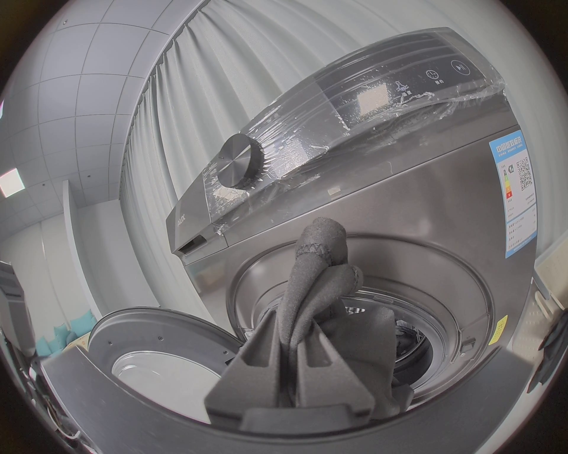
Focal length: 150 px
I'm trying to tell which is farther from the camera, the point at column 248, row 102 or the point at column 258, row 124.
the point at column 248, row 102

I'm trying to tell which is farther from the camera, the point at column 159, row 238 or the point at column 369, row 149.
the point at column 159, row 238

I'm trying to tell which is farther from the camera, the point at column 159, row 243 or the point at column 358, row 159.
the point at column 159, row 243

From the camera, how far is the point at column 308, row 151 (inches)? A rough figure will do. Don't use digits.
five inches

